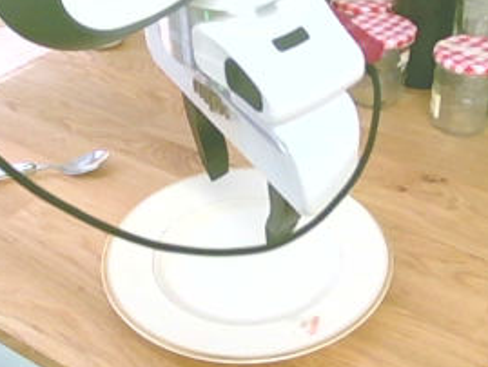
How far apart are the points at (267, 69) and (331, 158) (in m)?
0.065
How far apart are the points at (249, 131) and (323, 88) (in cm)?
8.2
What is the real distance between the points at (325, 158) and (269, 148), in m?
0.043
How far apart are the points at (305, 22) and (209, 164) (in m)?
0.204
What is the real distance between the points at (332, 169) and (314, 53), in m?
0.068
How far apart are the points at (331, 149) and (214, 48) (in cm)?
8.4
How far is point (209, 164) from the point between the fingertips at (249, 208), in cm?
4.7
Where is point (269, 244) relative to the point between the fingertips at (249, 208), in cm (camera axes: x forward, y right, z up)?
-3.6, 1.6, -2.7
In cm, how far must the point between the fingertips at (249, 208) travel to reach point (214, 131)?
6.7
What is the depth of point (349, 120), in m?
0.397
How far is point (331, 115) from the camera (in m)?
0.392
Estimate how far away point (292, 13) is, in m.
0.385
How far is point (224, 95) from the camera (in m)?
0.452
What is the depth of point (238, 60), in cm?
37.3
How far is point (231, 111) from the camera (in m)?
0.454
